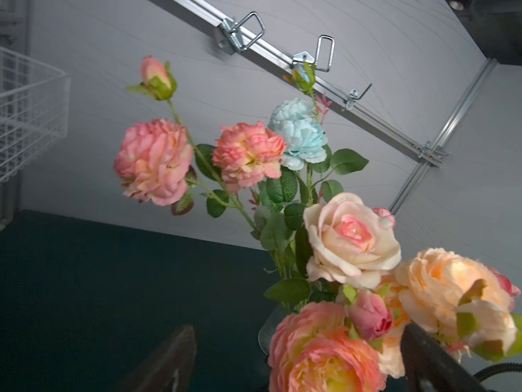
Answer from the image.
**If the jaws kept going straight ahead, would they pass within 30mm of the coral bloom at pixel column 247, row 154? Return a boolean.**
False

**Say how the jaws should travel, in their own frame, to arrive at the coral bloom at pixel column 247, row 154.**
47mm to the left, 28mm up, 159mm forward

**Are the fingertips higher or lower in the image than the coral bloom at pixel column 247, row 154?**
Lower

